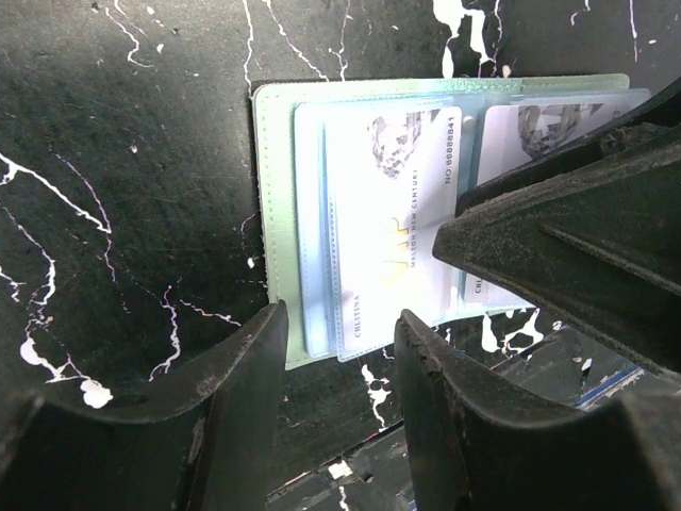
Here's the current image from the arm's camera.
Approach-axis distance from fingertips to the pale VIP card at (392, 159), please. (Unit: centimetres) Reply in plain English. The approach depth from the fingertips to the pale VIP card at (392, 159) is about 5 cm.
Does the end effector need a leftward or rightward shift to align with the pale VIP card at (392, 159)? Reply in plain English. The lateral correction needed for the pale VIP card at (392, 159) is to the right.
